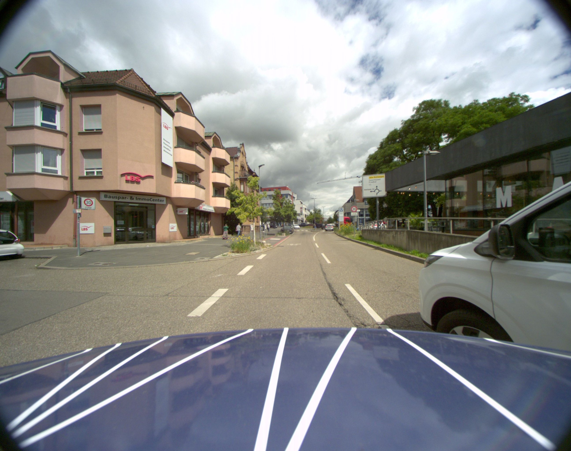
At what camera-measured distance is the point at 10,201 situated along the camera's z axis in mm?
12414

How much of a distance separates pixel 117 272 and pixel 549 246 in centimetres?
1052

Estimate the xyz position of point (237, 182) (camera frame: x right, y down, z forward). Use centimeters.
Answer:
(-700, -657, 2881)

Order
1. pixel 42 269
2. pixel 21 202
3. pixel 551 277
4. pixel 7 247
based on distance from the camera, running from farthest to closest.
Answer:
1. pixel 21 202
2. pixel 7 247
3. pixel 42 269
4. pixel 551 277

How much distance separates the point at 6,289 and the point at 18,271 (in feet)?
10.5

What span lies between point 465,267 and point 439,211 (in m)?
34.3

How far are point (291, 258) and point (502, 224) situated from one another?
921cm

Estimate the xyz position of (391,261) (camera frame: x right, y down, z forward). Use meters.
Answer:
(4.39, 1.41, 8.40)

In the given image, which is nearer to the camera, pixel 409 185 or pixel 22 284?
pixel 22 284

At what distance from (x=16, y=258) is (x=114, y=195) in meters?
5.29

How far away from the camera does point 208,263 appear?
8971 millimetres

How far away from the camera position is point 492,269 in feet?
5.62

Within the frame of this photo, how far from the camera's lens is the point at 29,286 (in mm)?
5907

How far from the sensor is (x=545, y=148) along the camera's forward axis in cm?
671

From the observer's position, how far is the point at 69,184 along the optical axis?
12.5 metres

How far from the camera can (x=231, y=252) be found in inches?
481

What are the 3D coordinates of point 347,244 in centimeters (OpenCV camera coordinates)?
(460, 128, 1516)

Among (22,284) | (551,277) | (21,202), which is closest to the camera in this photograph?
(551,277)

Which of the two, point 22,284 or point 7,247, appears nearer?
point 22,284

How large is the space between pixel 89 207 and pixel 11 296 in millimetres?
6523

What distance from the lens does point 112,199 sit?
1309 cm

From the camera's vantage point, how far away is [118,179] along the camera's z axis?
12.4 m

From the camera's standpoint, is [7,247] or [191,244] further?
[191,244]
